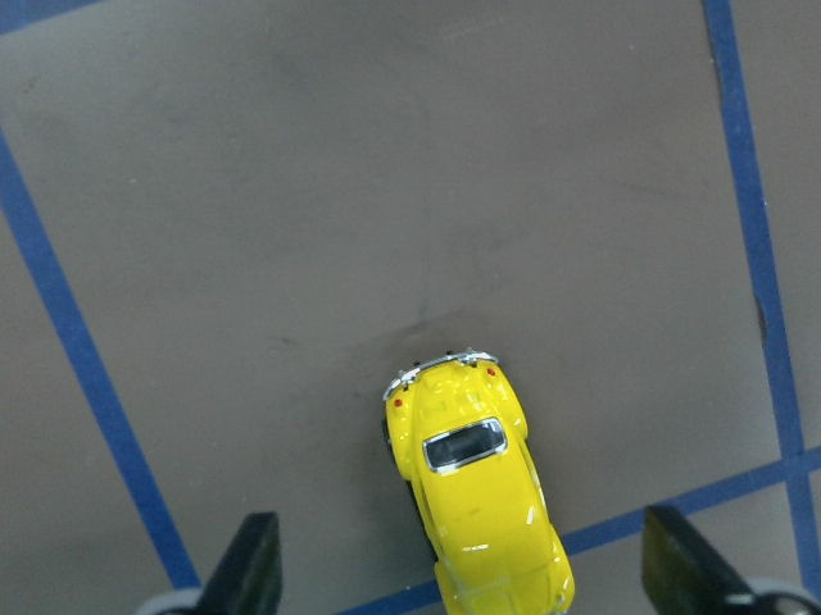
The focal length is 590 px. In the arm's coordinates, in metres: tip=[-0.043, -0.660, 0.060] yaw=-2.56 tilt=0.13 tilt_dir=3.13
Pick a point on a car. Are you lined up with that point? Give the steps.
Car: at (454, 426)
Where the gripper would land: (443, 480)
Error right in the picture ~ 0.005 m
Error up in the picture ~ 0.016 m
Picture right, in the arm's axes = (cos(yaw), sin(yaw)) = (cos(-2.56), sin(-2.56)) = (-0.836, -0.549)
Picture up, in the arm's axes = (-sin(yaw), cos(yaw)) = (0.549, -0.836)
Move = error right * picture right + error up * picture up = 0.005 * (-0.836, -0.549) + 0.016 * (0.549, -0.836) = (0.005, -0.016) m
New position = tip + move = (-0.043, -0.660) + (0.005, -0.016) = (-0.038, -0.676) m
Distance to move = sqrt(0.005**2 + (-0.016)**2) = 0.017 m
Lined up (within 0.02 m)? 0.017 < 0.02, so yes
